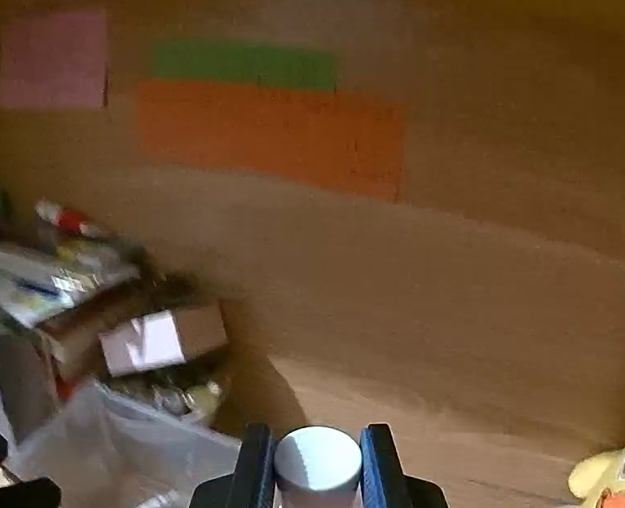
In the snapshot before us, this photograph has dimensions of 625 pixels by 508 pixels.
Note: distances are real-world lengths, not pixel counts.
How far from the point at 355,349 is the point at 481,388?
9.9 cm

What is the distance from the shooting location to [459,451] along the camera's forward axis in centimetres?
36.6

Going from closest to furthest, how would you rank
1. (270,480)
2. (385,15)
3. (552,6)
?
(270,480)
(552,6)
(385,15)

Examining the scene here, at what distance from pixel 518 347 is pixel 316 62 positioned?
23.3 centimetres

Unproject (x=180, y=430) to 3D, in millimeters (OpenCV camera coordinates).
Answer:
(-86, 113, 304)

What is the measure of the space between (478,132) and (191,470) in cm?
29.1

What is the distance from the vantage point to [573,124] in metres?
0.263

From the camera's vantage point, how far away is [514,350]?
324mm

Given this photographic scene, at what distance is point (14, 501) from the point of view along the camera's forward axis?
14.8 centimetres

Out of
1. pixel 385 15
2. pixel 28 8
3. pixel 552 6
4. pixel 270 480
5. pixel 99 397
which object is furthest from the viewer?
pixel 28 8

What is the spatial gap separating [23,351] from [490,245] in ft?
1.090

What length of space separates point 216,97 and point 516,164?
205 mm

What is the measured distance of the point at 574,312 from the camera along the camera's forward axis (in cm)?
29.9

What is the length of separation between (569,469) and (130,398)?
0.339m

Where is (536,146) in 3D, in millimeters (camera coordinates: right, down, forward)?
(133, -67, 276)

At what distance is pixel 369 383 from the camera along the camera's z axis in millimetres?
375

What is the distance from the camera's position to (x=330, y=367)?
0.382 metres

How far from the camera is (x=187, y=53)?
334 mm

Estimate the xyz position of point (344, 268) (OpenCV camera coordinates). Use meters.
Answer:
(0.022, 0.010, 0.350)

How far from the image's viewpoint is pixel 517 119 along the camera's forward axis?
27.5cm

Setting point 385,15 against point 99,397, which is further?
point 99,397

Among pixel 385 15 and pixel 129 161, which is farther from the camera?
pixel 129 161

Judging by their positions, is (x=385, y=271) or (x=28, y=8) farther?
(x=28, y=8)
